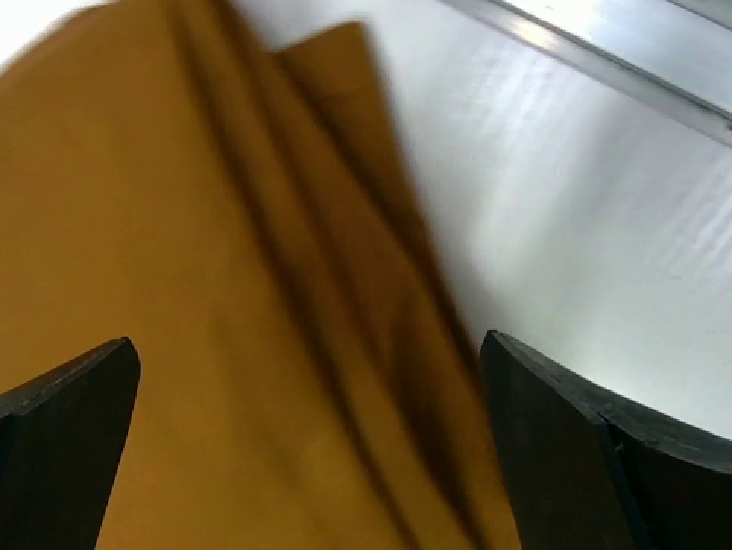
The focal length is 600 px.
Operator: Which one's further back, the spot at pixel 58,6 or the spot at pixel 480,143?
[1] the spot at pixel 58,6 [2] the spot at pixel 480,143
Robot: 1
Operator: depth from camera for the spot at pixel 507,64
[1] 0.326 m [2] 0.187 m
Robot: 2
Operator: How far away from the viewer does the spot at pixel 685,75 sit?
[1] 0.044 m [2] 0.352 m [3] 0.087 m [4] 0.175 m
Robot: 4
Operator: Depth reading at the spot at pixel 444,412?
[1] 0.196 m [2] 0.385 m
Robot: 1
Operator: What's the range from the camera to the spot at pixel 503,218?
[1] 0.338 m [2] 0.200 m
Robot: 2
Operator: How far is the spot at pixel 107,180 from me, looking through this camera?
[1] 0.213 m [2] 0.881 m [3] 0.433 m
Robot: 1
